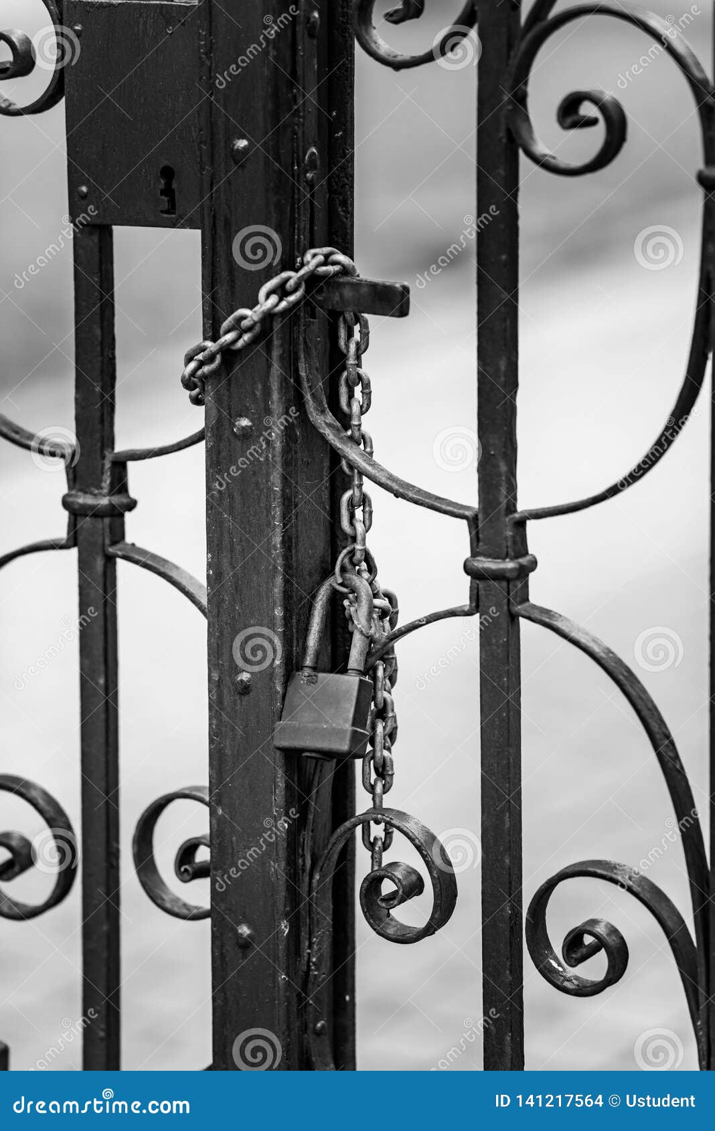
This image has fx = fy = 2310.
the padlock shackle seen at [359, 629] longest visible dimension - 54 mm.
the padlock shackle seen at [359, 629] width - 33 mm.
the padlock seen at [331, 693] real-world length - 95 mm.
